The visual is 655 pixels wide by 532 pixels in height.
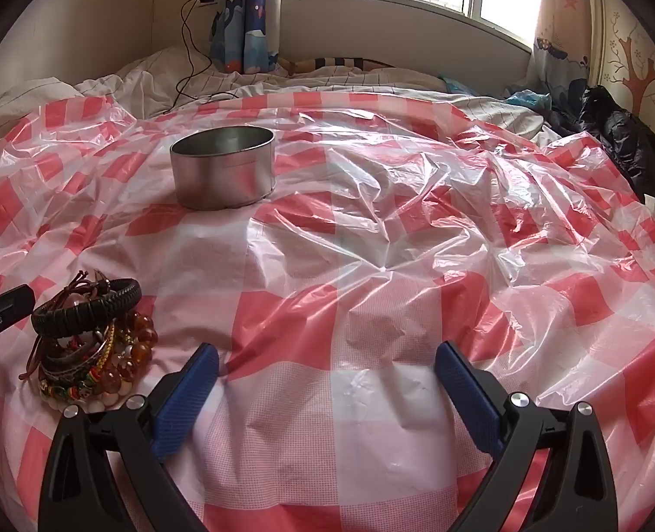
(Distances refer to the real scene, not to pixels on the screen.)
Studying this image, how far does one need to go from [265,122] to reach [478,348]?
420 millimetres

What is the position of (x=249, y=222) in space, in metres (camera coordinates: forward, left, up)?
(0.183, 0.055, 0.031)

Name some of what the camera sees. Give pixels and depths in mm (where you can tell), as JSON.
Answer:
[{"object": "round metal tin", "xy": [223, 172], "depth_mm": 185}, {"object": "patterned curtain", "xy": [244, 29]}, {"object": "top black braided bracelet", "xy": [87, 309]}, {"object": "red-and-white checked plastic sheet", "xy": [370, 285], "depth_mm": 141}]

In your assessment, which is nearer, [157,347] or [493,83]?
[157,347]

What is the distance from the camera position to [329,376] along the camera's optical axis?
96 mm

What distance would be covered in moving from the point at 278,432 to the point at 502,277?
17.2 cm

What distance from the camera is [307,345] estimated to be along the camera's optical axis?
107 mm

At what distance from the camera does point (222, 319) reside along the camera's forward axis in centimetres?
12.4

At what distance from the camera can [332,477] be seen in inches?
2.58

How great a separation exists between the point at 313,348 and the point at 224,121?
43.2 cm

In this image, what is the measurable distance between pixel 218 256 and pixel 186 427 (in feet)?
0.362

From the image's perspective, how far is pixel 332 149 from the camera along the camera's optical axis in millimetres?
285

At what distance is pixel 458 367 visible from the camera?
85 mm

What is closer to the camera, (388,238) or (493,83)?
(388,238)

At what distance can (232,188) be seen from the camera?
197mm

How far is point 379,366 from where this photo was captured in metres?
0.103

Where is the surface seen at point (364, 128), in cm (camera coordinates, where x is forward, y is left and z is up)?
(40.1, -6.1, 22.9)

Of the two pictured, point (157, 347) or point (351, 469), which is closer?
point (351, 469)
